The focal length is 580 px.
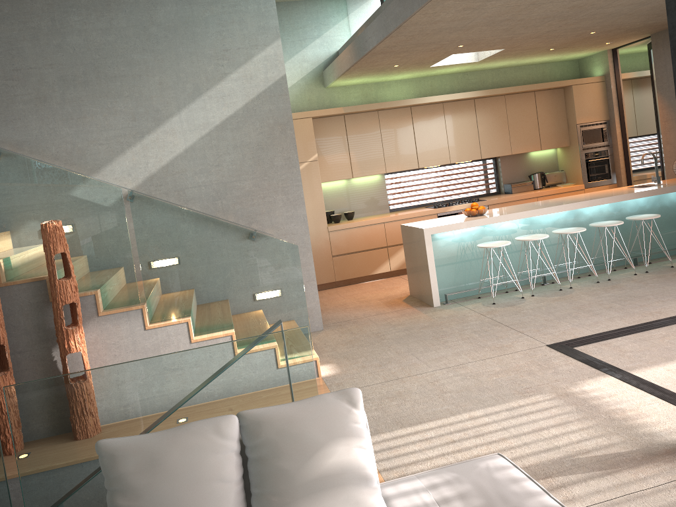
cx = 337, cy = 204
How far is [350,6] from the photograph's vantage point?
877cm

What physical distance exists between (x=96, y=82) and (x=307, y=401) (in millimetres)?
4659

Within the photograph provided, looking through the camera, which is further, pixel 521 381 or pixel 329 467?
pixel 521 381

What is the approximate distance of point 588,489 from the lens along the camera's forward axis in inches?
110

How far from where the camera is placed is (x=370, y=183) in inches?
360

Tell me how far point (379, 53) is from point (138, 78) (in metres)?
2.68

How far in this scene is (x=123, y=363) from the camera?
258 centimetres

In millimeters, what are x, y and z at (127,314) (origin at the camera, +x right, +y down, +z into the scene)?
(-1630, 853, 4523)

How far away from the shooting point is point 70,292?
425 cm

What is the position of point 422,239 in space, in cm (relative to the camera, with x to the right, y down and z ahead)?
(96, 39, 660)

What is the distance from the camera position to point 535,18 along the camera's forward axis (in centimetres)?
608

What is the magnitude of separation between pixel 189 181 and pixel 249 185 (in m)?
0.62

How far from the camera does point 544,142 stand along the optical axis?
9.36 metres

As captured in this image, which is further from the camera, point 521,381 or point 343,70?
point 343,70

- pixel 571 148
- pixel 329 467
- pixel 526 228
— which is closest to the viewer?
pixel 329 467

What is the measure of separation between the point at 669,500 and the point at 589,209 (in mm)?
4978

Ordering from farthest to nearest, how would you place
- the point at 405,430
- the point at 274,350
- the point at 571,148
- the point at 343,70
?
the point at 571,148
the point at 343,70
the point at 405,430
the point at 274,350

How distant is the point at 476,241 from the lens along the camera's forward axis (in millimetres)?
6859

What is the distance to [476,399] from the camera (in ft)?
13.1

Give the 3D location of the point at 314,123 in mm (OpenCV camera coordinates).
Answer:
(-343, -1181, 8529)

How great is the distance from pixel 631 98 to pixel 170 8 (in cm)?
758

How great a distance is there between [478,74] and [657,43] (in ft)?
8.37
